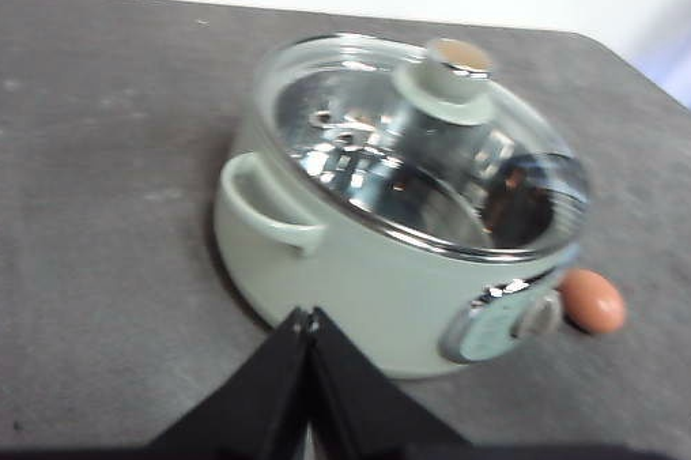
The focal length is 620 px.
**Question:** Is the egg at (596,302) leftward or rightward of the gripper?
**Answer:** right

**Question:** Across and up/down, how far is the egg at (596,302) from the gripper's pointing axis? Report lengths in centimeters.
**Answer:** right 23.5 cm / down 17.9 cm

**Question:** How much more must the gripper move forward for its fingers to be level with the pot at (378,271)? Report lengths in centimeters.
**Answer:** 19.1 cm

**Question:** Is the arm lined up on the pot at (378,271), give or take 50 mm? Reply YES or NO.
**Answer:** NO

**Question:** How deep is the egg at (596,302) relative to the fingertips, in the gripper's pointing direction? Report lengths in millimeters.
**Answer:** 328 mm

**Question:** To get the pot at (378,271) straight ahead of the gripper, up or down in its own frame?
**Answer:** down

